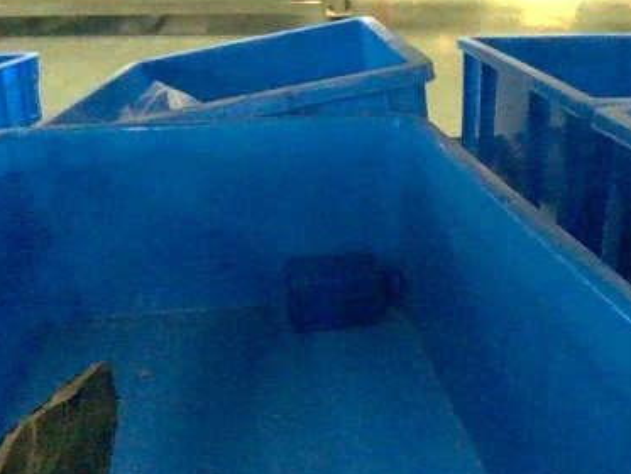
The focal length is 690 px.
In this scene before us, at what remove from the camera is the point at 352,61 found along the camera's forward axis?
3.108 ft

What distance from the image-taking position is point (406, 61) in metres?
0.59

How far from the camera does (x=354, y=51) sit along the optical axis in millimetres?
944

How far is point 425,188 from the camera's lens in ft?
1.55

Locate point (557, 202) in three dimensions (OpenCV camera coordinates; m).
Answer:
(0.227, -0.033, 0.637)

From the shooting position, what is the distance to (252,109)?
1.761ft

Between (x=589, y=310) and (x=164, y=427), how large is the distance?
28.3 cm

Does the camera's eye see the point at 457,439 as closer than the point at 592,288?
No

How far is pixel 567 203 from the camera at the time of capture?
2.014 feet

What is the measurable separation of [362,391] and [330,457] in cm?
6.2

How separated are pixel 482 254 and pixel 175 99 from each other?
47.8 cm

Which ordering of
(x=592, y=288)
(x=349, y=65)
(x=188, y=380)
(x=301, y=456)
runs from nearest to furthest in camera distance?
(x=592, y=288), (x=301, y=456), (x=188, y=380), (x=349, y=65)

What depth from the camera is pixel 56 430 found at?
0.09m

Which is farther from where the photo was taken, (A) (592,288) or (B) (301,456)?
(B) (301,456)

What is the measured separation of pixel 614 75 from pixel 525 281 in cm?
79.1

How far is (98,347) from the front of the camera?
513 mm

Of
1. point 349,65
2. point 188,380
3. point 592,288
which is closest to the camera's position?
point 592,288

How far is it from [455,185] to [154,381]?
24.4 centimetres

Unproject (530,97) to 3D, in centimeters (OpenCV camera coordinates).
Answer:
(22.0, -14.3, 69.7)

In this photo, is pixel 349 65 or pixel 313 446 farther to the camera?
pixel 349 65

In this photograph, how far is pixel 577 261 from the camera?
268 millimetres

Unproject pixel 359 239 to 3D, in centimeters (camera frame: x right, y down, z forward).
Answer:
(3.5, 0.2, 54.4)

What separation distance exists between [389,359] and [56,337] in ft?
0.83
